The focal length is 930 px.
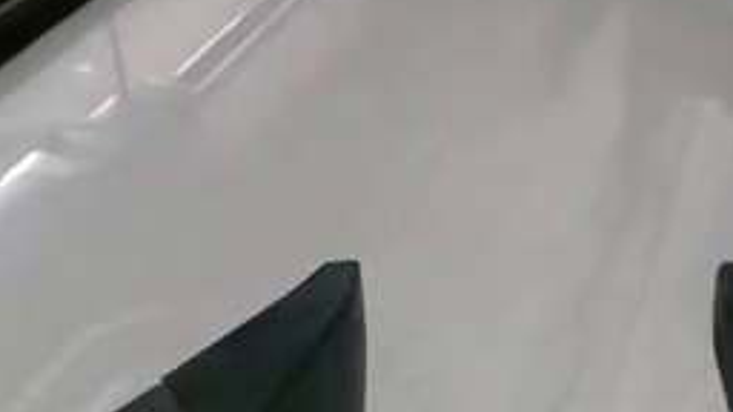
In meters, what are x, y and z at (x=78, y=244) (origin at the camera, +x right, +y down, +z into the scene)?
(-0.095, 0.013, 0.324)

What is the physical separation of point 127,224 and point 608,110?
179 mm

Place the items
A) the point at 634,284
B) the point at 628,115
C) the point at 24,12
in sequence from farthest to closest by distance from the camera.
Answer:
the point at 24,12
the point at 628,115
the point at 634,284

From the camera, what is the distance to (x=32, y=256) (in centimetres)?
32.1

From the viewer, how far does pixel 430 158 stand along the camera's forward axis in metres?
0.336

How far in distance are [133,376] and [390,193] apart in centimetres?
10.3

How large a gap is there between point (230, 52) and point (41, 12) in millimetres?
101

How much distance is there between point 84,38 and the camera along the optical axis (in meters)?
0.437

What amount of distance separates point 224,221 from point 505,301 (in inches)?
4.06

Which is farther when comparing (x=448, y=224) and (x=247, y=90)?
(x=247, y=90)

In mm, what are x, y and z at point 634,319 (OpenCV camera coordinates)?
(79, 33, 266)

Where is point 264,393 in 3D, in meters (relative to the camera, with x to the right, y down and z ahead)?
(-0.008, 0.014, 0.074)

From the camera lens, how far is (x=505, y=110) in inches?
13.87

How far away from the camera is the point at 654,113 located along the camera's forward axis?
1.112 ft

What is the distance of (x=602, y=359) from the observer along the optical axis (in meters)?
0.257

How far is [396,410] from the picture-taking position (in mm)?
253

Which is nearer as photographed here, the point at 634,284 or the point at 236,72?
the point at 634,284

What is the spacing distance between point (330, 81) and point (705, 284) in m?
0.178

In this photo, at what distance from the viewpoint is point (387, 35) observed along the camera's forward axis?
407mm

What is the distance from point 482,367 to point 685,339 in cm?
5.8

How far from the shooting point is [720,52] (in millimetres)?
366

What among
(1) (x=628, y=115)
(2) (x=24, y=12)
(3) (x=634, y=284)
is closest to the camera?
(3) (x=634, y=284)

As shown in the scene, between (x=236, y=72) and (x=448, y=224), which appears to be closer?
(x=448, y=224)
